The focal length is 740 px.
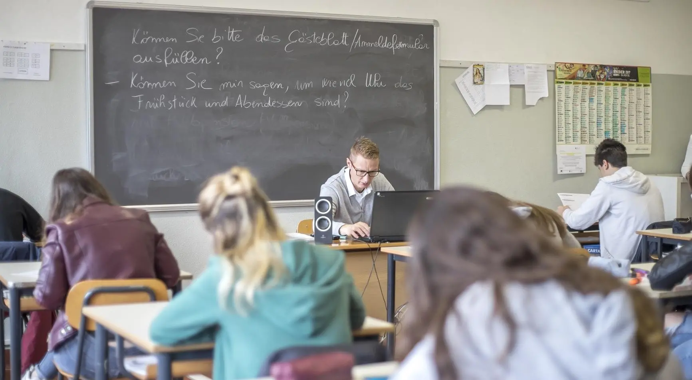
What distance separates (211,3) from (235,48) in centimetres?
34

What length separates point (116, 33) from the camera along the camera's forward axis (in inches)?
190

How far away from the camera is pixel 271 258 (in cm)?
188

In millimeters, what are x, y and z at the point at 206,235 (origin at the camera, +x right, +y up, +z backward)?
(-999, -328, -5266)

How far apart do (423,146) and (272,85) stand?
1.30m

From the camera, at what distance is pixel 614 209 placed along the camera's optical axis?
17.6 ft

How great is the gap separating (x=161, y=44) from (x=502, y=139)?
9.31 feet

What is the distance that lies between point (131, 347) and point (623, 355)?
2.10m

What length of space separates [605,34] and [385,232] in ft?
11.4

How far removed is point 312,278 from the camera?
1.92 metres

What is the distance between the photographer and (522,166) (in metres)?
6.20

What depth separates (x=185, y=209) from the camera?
16.8ft

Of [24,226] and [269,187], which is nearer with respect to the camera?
[24,226]

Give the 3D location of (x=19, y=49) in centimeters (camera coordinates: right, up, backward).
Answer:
(-205, 88, -462)

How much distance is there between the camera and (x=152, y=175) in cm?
500

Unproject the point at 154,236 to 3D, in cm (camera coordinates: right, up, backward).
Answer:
(-80, -19, -307)

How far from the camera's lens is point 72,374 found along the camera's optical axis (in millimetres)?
2869

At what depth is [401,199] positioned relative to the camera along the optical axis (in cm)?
410

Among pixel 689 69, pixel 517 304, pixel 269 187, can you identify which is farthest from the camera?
pixel 689 69

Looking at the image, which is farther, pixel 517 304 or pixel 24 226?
pixel 24 226

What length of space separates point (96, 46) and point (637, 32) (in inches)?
182

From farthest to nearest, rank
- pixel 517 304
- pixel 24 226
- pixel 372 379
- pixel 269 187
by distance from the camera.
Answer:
pixel 269 187, pixel 24 226, pixel 372 379, pixel 517 304
